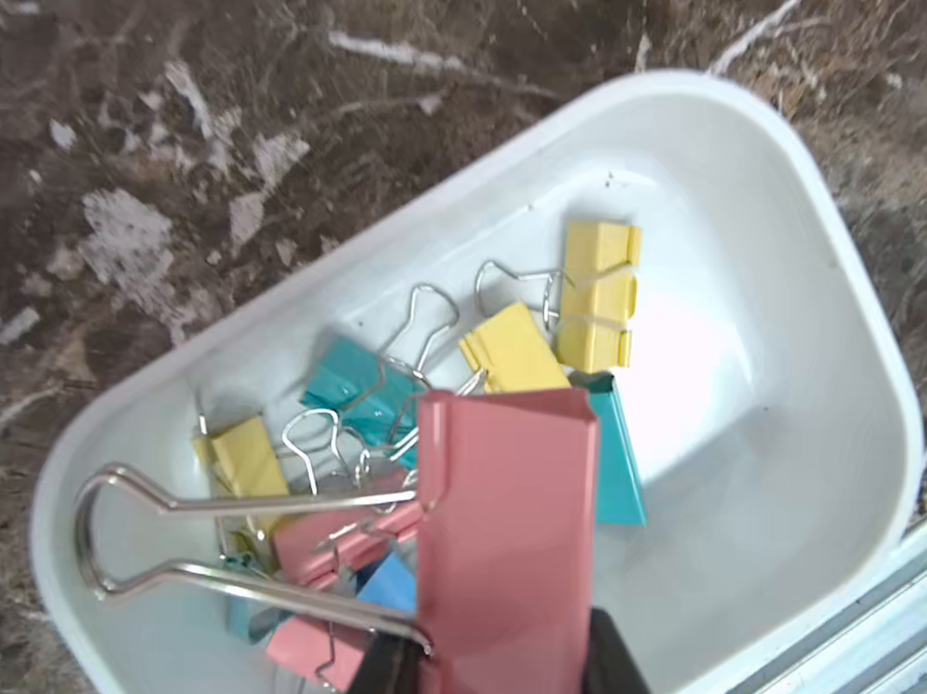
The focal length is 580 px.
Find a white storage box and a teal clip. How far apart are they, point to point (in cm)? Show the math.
White storage box: at (769, 398), depth ≈ 22.9 cm
Teal clip: at (621, 510), depth ≈ 22.2 cm
Difference across the image ≈ 7.2 cm
Depth difference = 22.9 - 22.2 = 0.7 cm
Straight-line distance = sqrt(difference across the image^2 + depth difference^2) = sqrt(7.2^2 + 0.7^2) = 7.2 cm
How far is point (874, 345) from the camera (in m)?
0.169
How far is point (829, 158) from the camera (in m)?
0.229
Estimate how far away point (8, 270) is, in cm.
21.2
